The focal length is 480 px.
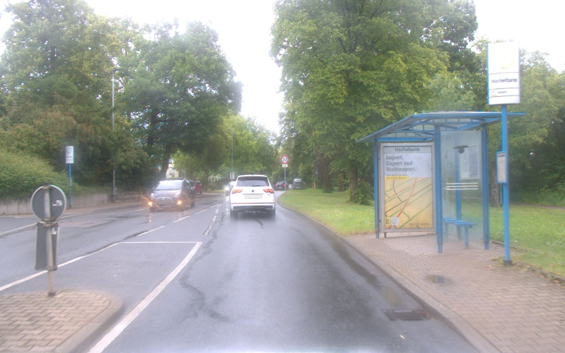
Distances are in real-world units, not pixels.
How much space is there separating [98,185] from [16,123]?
7.54 m

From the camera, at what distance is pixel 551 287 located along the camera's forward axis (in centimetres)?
596

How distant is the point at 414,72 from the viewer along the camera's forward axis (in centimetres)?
2343

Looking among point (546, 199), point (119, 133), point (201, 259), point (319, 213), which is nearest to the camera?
point (201, 259)

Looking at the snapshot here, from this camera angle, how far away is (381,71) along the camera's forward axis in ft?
77.0

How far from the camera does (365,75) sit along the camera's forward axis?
23472 mm

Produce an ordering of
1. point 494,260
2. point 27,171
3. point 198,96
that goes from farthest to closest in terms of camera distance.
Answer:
point 198,96 > point 27,171 > point 494,260

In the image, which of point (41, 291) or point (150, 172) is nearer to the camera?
point (41, 291)

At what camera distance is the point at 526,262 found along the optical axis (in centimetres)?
722

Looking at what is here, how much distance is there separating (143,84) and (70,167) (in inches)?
547

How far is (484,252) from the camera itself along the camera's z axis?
8.48m

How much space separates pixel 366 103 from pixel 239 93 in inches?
928

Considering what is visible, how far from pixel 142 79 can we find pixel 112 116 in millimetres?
8753

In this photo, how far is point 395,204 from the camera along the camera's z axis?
11356mm

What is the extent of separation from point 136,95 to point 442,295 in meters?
37.4

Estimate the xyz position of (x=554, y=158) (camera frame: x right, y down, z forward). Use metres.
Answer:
(26.32, -1.63, 46.45)

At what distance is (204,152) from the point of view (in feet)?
183

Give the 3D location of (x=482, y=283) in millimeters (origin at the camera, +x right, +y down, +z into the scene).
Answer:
(2612, 1337, 6295)

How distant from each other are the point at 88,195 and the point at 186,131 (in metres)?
14.0

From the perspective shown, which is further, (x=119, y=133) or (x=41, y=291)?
(x=119, y=133)

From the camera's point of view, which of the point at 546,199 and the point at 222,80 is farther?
the point at 222,80

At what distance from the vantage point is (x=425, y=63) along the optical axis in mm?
22833

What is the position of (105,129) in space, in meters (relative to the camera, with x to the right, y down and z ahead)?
(-11.04, -2.81, 30.32)
